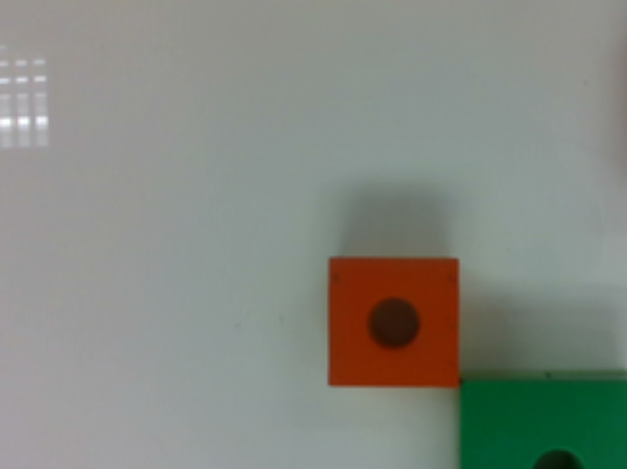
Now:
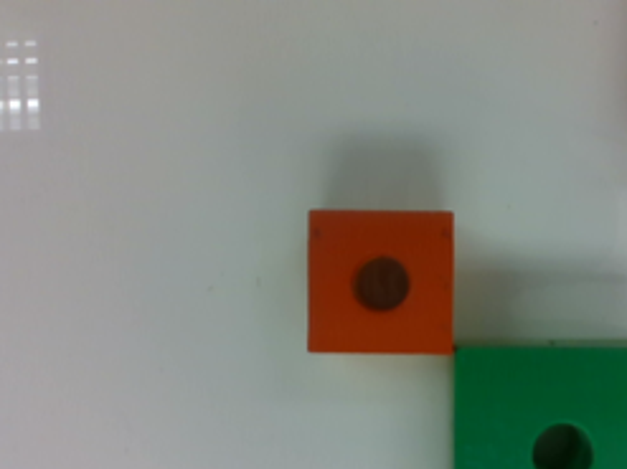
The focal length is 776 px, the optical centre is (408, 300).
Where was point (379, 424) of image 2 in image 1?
[391, 449]
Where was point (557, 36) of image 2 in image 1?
[550, 96]
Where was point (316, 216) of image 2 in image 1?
[335, 263]
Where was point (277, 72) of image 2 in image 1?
[298, 129]
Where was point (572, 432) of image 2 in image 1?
[567, 457]
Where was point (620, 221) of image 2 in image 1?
[610, 263]
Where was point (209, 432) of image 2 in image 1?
[236, 457]
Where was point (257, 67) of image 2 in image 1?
[279, 125]
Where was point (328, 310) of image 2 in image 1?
[346, 348]
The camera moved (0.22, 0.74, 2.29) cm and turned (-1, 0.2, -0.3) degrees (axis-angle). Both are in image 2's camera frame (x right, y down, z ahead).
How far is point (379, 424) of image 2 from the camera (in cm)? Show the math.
In image 1: (391, 449)
Lens distortion: small
Corrected for the turn = (391, 449) rotated by (1, -0.2, 0.3) degrees = (388, 435)
Disparity in y = 435 - 424 = 11 px
Pixels from centre = 435 - 300 = 135 px
Depth = (focal length × move down - pixels from centre × move ahead) / disparity = (776 × 0.74 - 135 × 2.29) / 11 = (574.24 - 309.15) / 11 = 265.09 / 11 = 24.1 cm
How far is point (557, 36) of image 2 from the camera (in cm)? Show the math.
In image 1: (550, 96)
Lens distortion: small
Corrected for the turn = (550, 96) rotated by (1, -0.2, 0.3) degrees = (549, 82)
Disparity in y = 82 - 36 = 46 px
Pixels from centre = 82 - 300 = -218 px
Depth = (focal length × move down - pixels from centre × move ahead) / disparity = (776 × 0.74 - (-218) × 2.29) / 46 = (574.24 - (-499.22)) / 46 = 1073.46 / 46 = 23.3 cm
